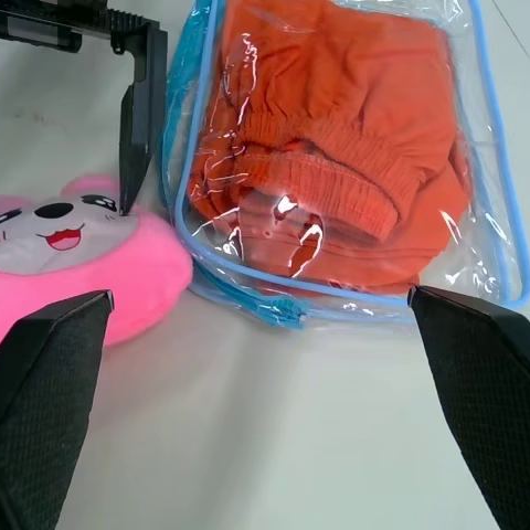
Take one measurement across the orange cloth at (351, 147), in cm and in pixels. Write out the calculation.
Real size ≈ 15.5 cm
Opposite edges: (206, 116), (467, 173)
Apparent size = sqrt((467 - 206)^2 + (173 - 116)^2) = 267 px
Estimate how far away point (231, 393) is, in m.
0.202
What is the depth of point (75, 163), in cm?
24.5
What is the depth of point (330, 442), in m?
0.197
